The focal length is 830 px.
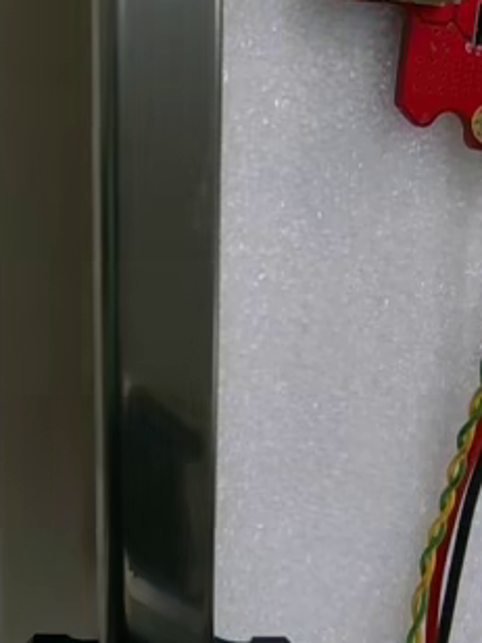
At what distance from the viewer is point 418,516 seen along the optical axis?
15.5 centimetres

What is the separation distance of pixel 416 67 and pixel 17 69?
67mm

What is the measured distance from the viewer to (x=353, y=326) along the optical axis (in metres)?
0.140

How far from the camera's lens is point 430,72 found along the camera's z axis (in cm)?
13.3

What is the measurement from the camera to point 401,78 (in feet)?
0.433

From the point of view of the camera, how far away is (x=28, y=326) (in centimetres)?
10.4

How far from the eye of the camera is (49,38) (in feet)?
0.318

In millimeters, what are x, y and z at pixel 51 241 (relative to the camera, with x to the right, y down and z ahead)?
(-24, -10, 103)

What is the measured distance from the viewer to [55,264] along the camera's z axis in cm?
10.4

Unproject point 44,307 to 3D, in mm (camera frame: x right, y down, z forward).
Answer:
(-25, -2, 105)

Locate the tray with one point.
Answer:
[155, 113]

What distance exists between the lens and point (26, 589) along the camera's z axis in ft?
0.371
